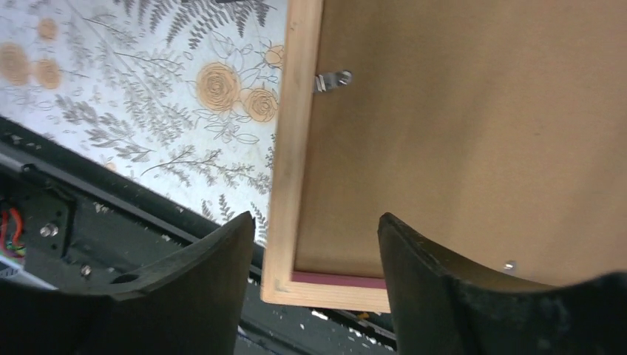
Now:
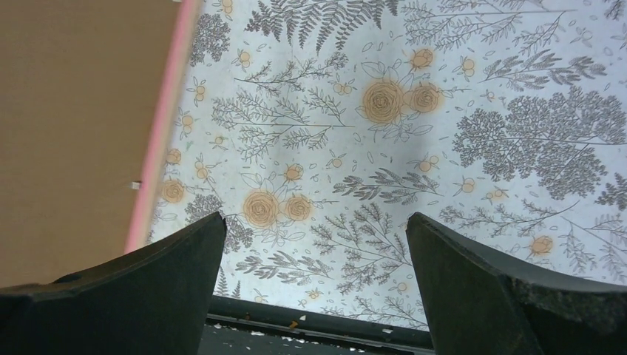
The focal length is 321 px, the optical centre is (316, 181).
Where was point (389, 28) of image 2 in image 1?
out of view
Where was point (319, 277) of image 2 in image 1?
hidden
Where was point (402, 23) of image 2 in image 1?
out of view
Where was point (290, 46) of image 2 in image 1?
out of view
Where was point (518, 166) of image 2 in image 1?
out of view
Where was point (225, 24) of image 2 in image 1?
out of view
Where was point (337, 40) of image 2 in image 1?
out of view
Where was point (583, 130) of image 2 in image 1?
out of view
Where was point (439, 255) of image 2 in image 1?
on the gripper
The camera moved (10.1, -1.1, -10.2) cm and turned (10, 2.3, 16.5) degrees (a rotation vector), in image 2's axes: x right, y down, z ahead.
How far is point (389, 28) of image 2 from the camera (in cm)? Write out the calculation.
In image 1: out of view, so can't triangulate
Estimated depth ≈ 31.6 cm
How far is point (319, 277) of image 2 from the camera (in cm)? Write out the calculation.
In image 1: hidden, so can't triangulate
Estimated depth ≈ 35.0 cm
